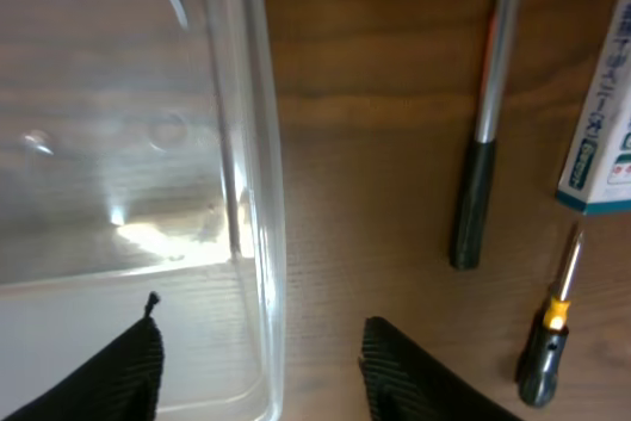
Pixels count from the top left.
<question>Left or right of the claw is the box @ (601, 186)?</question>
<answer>Right</answer>
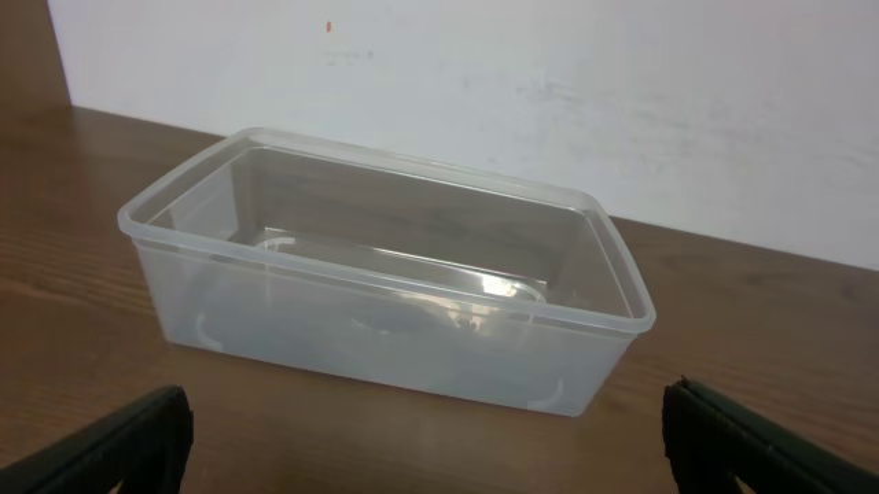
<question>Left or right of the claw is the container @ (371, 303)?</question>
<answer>Left</answer>
